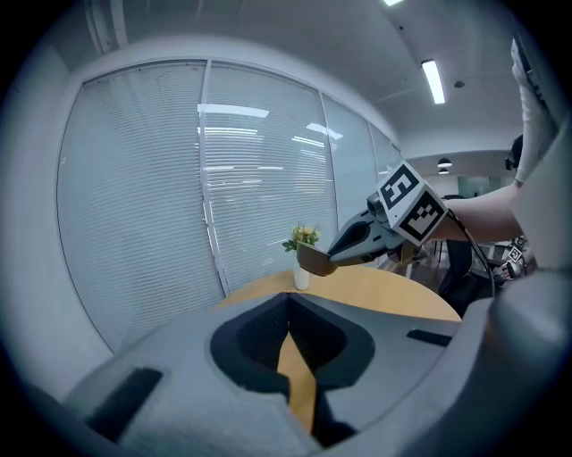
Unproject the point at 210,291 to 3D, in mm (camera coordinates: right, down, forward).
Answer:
(-477, 412, 751)

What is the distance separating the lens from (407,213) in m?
0.114

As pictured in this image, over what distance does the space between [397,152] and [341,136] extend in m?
2.337

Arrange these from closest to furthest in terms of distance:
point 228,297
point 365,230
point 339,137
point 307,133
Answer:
point 365,230 < point 228,297 < point 307,133 < point 339,137

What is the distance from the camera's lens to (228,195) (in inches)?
30.50

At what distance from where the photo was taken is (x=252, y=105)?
30.23 inches

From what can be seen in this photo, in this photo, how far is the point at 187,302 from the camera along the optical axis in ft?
2.202

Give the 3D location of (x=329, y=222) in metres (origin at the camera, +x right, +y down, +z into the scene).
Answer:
(0.413, -0.042, 1.226)

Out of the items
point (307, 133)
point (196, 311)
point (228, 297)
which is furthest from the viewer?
point (307, 133)

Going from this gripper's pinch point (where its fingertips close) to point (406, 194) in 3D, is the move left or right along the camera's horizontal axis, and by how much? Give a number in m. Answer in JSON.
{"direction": "right", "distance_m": 0.127}

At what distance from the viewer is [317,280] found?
68.9cm

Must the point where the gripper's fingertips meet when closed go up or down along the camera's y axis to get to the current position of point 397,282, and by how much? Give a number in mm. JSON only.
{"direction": "down", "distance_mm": 213}

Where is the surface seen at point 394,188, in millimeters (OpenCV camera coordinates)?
(138, -49, 140)

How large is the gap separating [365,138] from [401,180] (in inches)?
81.67

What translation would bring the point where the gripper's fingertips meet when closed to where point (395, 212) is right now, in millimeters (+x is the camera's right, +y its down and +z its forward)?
(116, -70, 17)

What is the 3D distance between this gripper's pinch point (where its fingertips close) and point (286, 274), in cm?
73.4

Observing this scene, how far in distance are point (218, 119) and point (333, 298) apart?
3.929 ft

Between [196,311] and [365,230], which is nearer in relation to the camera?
[365,230]

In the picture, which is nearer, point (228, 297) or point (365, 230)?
point (365, 230)

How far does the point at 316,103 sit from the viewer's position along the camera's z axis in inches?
41.36

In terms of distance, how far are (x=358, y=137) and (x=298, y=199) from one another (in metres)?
1.317

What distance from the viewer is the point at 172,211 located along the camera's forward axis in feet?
2.024

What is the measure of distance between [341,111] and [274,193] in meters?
1.406

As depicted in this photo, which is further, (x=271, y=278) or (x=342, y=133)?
(x=342, y=133)

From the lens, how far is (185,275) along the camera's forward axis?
0.668 metres

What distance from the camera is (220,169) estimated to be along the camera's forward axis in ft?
2.402

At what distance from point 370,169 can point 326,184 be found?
3.195ft
